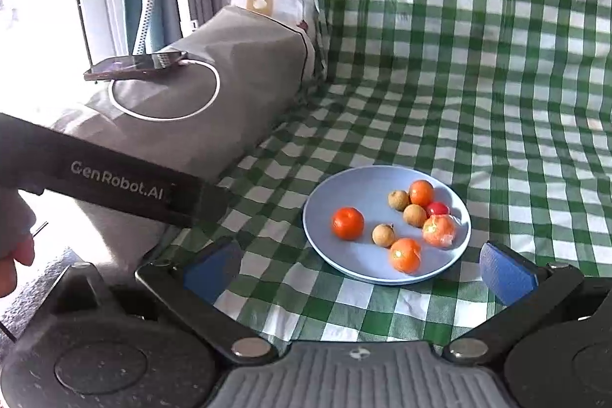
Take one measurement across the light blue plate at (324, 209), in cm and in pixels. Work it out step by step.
Actual size ≈ 19.1 cm
Edge pixels: (302, 223), (471, 228)
Size in pixels = √((471 - 302)² + (228 - 223)²) = 169 px
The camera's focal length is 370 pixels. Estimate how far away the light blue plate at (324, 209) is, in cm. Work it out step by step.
Depth = focal length × actual size / size in pixels = 370 × 19.1 / 169 = 41.8 cm
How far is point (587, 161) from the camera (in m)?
0.535
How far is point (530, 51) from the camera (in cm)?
65.4
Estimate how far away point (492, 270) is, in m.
0.118
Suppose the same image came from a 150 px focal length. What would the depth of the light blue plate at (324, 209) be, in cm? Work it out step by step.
Depth = focal length × actual size / size in pixels = 150 × 19.1 / 169 = 17.0 cm
